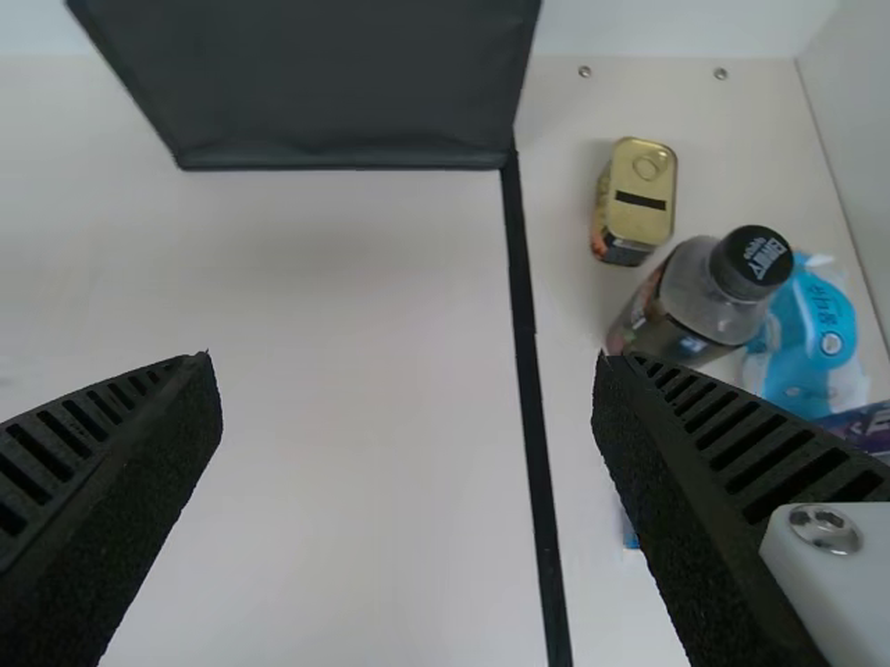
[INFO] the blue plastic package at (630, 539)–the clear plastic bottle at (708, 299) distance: 0.191 m
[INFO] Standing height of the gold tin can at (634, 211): 0.048 m
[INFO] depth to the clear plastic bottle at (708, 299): 0.323 m
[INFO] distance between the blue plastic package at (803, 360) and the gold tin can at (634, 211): 0.169 m
